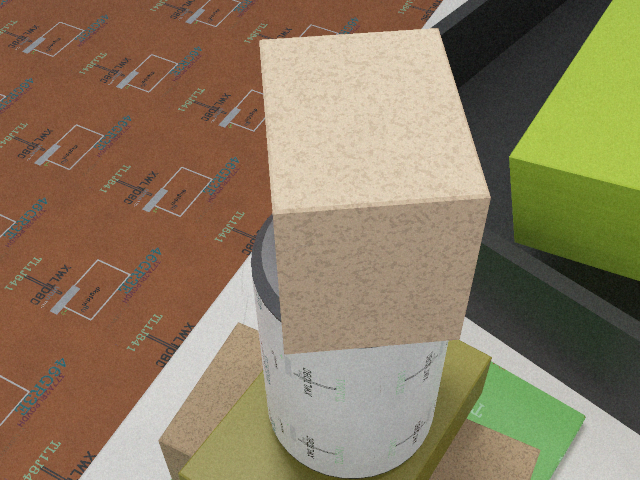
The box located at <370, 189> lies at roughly 8 in from the camera.
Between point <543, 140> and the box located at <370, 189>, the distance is 11 in.
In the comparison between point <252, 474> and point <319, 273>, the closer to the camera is point <319, 273>.
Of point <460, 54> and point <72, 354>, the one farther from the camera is point <72, 354>.
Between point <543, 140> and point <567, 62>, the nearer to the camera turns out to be point <543, 140>.
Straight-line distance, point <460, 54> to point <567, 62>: 4 in.
